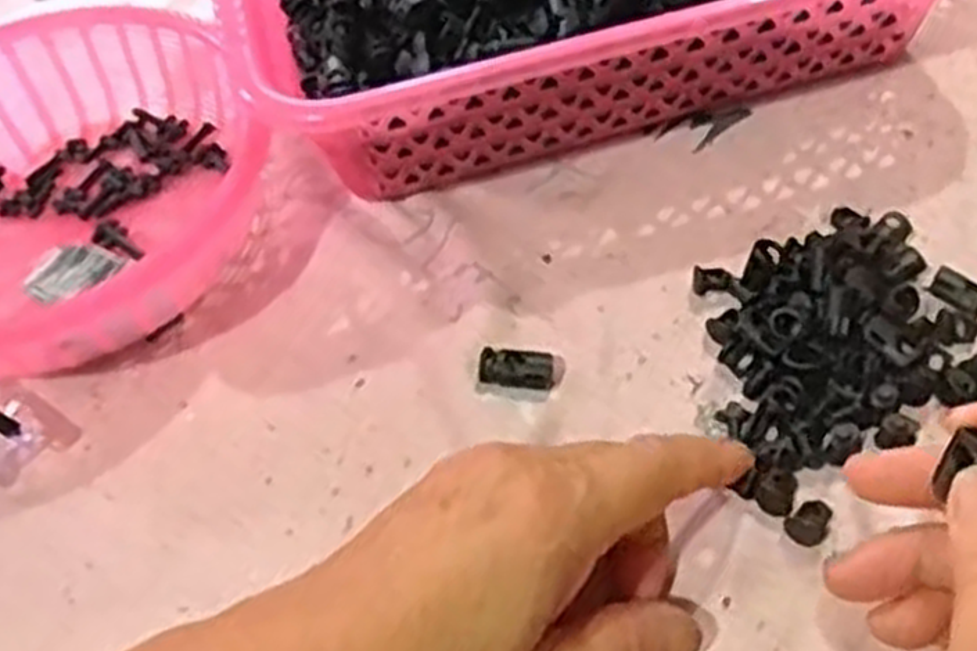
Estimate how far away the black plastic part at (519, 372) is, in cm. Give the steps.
Edges: (477, 366), (561, 374)
Real span: about 2.9 cm
Apparent span = sqrt((561 - 477)^2 + (374 - 366)^2) = 84 px
Focal length: about 1090 px
Distance = focal length * real span / apparent span = 1090 * 2.9 / 84 = 37.6 cm
